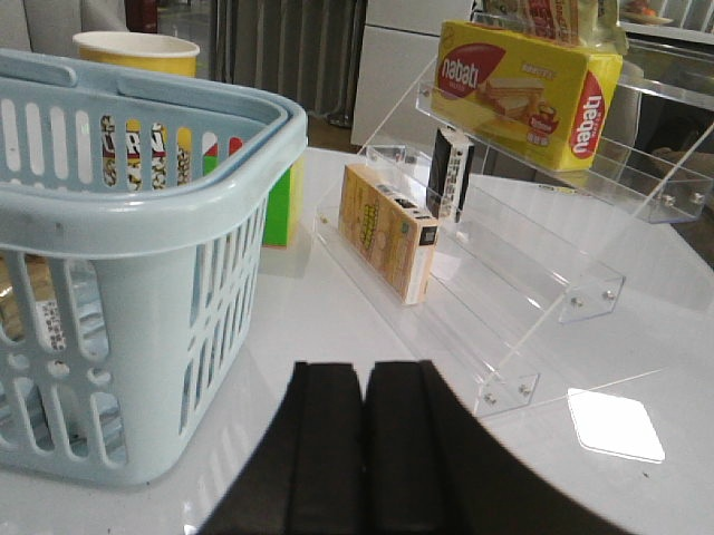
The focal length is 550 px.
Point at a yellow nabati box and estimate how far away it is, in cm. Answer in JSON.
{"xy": [524, 84], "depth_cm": 46.2}
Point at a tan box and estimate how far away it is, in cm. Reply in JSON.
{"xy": [384, 229], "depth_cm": 52.3}
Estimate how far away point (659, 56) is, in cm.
42.1
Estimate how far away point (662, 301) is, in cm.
59.1
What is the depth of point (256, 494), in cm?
7.3
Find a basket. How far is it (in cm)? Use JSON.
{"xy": [145, 212], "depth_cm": 20.0}
